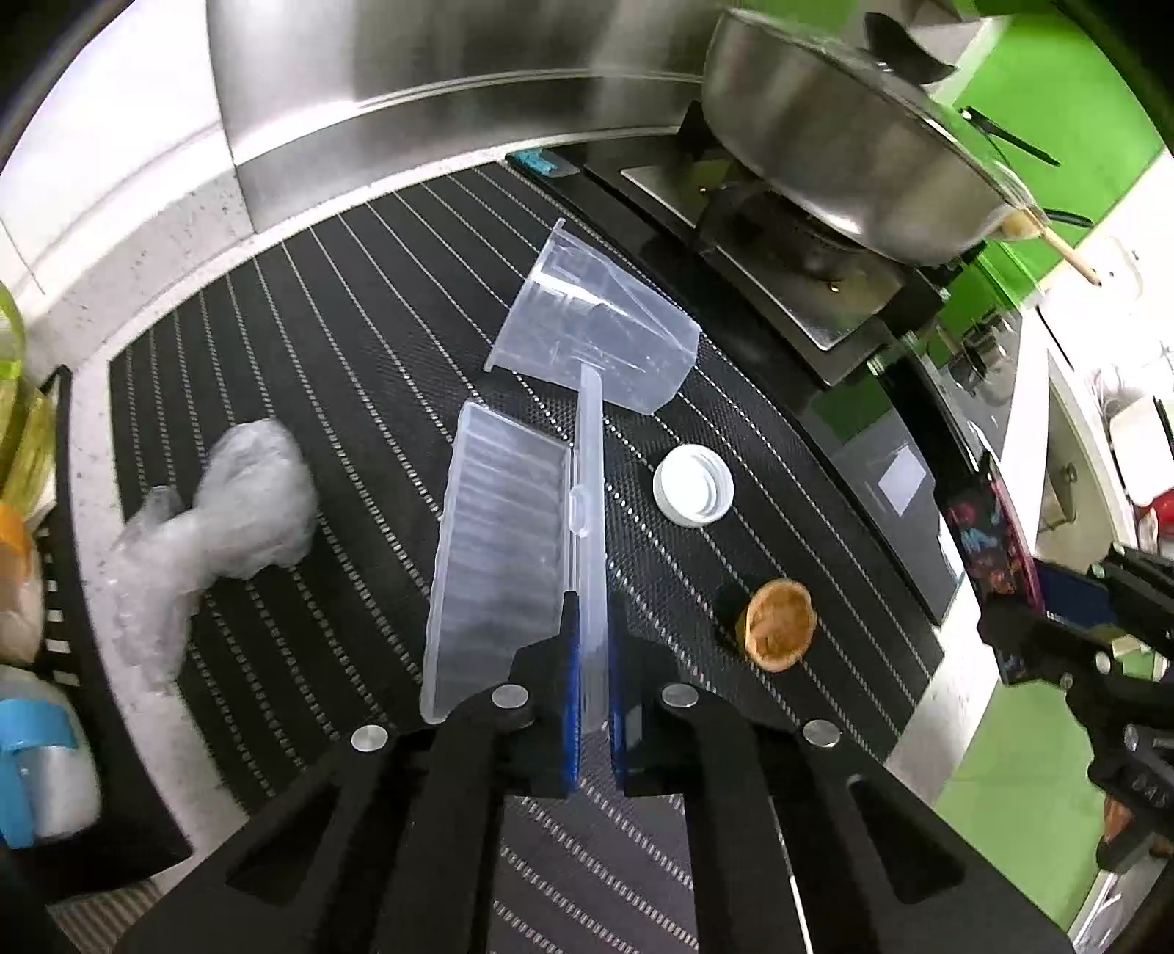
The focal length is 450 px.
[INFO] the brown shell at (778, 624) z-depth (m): 0.163
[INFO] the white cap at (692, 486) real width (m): 0.034
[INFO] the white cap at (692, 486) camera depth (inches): 6.9
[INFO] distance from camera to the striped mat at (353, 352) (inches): 7.1
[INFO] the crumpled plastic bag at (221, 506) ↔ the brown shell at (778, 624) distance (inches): 8.2
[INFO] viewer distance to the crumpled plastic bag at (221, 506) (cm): 11.3
